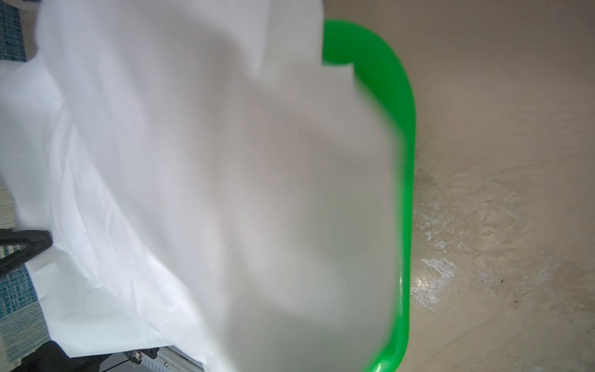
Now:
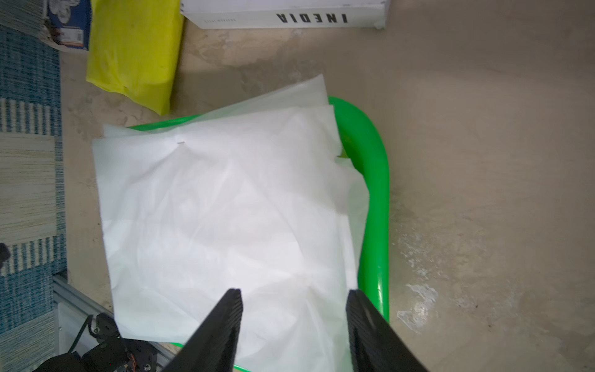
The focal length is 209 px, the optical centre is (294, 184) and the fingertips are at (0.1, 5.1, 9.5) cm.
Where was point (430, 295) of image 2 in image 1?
[448, 270]
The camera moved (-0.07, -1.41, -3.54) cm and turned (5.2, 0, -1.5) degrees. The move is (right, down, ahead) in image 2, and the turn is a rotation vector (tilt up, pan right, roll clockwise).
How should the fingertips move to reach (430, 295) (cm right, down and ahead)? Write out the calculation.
Match in image 1: (448, 270)
Lens distortion: small
Without the rotation = (448, 270) rotated by (-5.2, 0, 1.5) degrees = (452, 297)
Disparity in x = 452 - 430 = 22 px
Pixels from centre = 452 - 294 = 158 px
Depth = (focal length * move right - pixels from centre * move ahead) / disparity = (209 * (-0.07) - 158 * (-3.54)) / 22 = (-14.63 - (-559.32)) / 22 = 544.69 / 22 = 24.8 cm
Right of the camera: about 16.3 cm
Down from the camera: about 12.3 cm
Offset = (right, down, depth) - fingertips = (16.3, 12.3, 24.8) - (0.1, 5.1, 9.5) = (16.2, 7.2, 15.3) cm
Is that point where the fingertips would close? no
